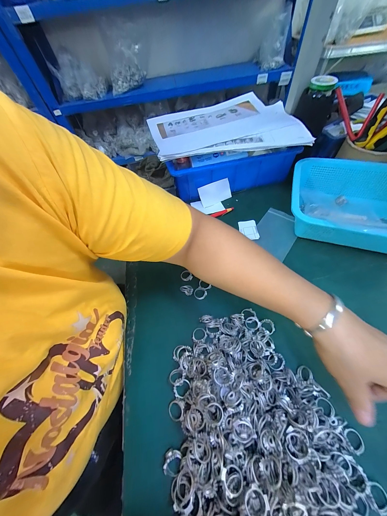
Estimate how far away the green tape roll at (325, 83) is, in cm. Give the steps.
Opposite edges: (309, 83), (337, 83)
Real span ~ 5.5 cm
Apparent span = 337 - 309 = 28 px
Focal length ~ 180 px
Depth = focal length * real span / apparent span = 180 * 5.5 / 28 = 35.4 cm
